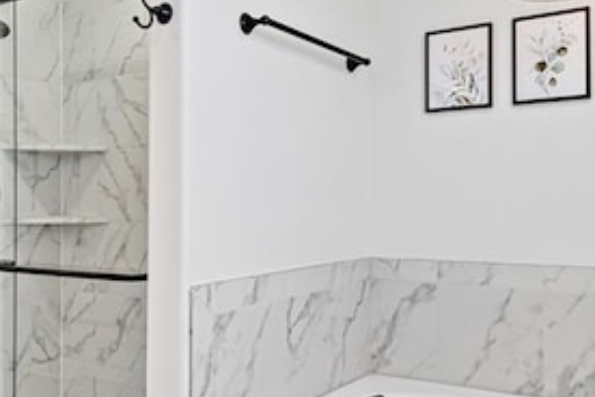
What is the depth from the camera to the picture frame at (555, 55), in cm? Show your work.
Edge pixels: (552, 11), (552, 102)
True span across the view: about 30.4 cm
Apparent span = 102 - 11 = 91 px
Focal length: about 690 px
Depth = focal length * true span / apparent span = 690 * 30.4 / 91 = 230.5 cm
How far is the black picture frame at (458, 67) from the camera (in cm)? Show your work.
Edge pixels: (458, 26), (458, 110)
True span across the view: about 30.3 cm
Apparent span = 110 - 26 = 84 px
Depth = focal length * true span / apparent span = 690 * 30.3 / 84 = 248.9 cm
